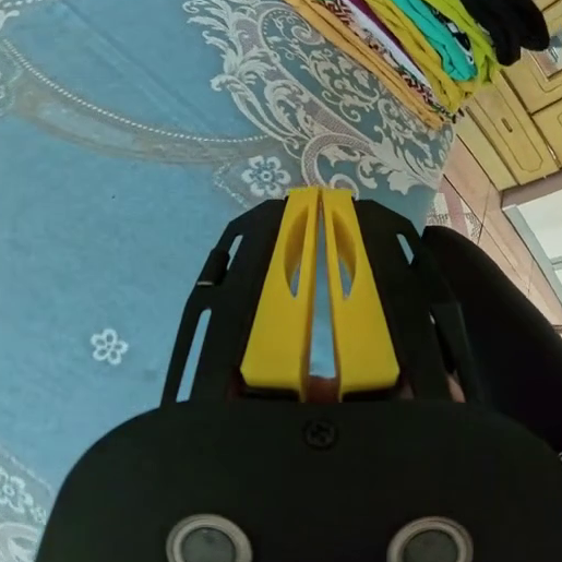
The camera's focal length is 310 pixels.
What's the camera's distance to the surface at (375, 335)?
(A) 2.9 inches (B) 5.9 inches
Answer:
A
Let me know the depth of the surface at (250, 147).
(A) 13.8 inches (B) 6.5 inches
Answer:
A
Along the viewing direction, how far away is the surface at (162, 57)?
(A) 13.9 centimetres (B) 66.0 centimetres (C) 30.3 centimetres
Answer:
C
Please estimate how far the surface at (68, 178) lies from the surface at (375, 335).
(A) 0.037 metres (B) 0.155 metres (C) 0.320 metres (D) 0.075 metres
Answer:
C
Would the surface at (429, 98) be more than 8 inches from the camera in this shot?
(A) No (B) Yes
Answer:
B
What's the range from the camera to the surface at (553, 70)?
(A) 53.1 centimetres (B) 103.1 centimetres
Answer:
B
